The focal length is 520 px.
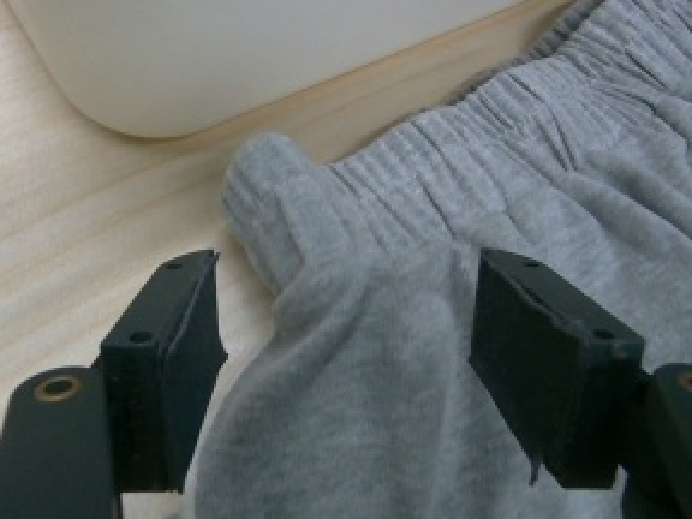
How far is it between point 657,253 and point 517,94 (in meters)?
0.068

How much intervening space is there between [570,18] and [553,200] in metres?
0.095

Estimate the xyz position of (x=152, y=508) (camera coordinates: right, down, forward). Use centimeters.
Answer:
(-3.5, 4.5, 9.3)

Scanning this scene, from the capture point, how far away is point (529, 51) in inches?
8.43

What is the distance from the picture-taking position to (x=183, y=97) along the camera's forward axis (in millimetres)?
144

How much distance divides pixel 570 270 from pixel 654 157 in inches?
2.40

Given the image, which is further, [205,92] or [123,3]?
[205,92]

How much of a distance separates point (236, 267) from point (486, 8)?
0.483 ft

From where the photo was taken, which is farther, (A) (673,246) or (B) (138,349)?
(A) (673,246)

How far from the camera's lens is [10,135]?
0.151m

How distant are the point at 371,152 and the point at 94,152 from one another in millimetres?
86

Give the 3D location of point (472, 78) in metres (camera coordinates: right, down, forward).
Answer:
(0.049, -0.071, 0.206)

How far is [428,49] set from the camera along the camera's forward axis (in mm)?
208

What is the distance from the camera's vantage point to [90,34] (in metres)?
0.120

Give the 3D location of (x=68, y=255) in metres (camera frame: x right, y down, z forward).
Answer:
(-0.078, -0.001, 0.139)

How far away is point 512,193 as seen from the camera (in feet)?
0.531

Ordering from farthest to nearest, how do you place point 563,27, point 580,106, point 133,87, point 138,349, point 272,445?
point 563,27 → point 580,106 → point 133,87 → point 272,445 → point 138,349

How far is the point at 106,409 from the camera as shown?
61 millimetres

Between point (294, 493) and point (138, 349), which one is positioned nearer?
point (138, 349)

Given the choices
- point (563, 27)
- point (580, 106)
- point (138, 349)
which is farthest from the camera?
point (563, 27)

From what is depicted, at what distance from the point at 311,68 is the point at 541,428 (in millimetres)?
131

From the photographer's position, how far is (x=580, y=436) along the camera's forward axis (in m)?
0.073

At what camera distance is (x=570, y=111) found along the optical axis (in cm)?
18.2
